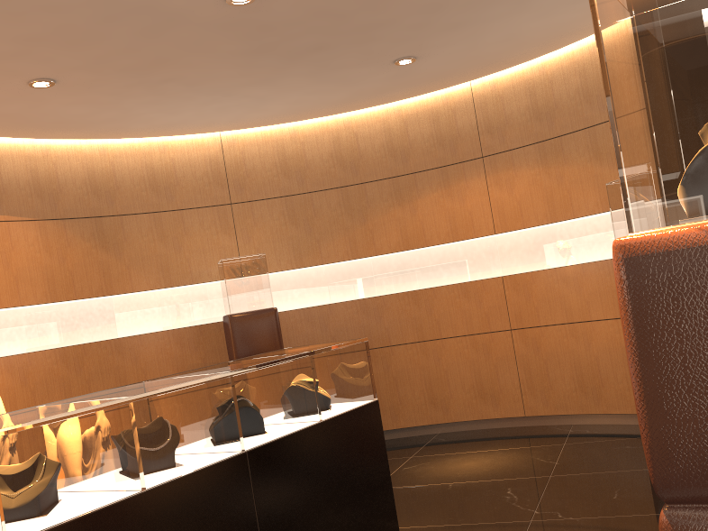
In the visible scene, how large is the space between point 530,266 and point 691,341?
242 inches

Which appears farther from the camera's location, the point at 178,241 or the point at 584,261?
the point at 178,241

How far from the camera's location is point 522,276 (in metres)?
7.47

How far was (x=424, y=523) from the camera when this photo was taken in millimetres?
4987

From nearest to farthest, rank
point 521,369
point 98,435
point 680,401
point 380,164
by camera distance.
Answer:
point 680,401, point 98,435, point 521,369, point 380,164

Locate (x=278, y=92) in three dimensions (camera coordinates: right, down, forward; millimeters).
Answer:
(-644, -1482, 6883)

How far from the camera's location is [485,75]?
24.4 feet

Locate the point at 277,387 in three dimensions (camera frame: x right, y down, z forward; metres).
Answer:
(-0.38, 0.60, 3.94)

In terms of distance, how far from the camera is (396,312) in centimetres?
801

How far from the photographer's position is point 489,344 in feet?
25.2

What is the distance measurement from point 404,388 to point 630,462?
9.00ft

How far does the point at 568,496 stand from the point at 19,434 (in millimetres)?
3567

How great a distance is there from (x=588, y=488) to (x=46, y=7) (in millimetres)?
4382

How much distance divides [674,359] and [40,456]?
7.20 feet

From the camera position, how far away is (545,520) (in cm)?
466

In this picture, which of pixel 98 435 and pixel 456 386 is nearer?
pixel 98 435

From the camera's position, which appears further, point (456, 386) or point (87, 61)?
point (456, 386)

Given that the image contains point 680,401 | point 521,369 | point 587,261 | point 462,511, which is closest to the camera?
point 680,401

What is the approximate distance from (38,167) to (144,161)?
1.00 m

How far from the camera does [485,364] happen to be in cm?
771

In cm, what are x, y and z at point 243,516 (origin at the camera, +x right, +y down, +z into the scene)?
(-50, 112, 357)

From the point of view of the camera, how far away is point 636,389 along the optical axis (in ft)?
4.70

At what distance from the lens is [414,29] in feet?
19.0
